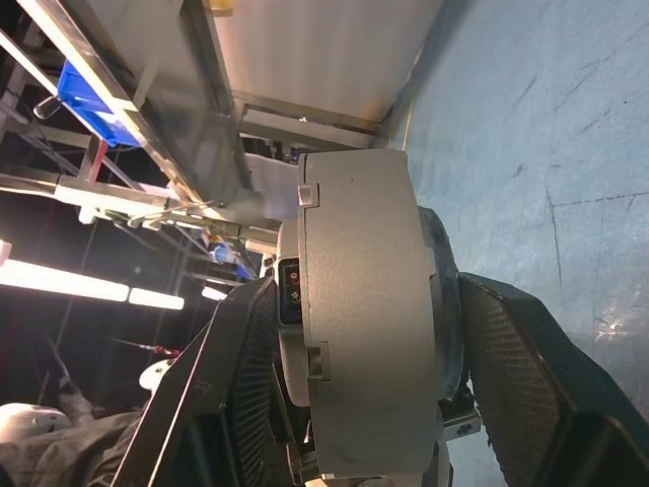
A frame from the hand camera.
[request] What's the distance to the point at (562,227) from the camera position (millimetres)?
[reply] It's 223 millimetres away.
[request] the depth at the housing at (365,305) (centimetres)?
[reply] 8.6 centimetres, roughly.
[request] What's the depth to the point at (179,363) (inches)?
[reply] Roughly 2.8 inches from the viewpoint.
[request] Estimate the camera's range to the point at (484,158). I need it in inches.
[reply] About 14.0 inches.
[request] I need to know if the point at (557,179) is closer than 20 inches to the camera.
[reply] yes
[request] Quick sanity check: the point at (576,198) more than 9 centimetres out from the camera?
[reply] yes
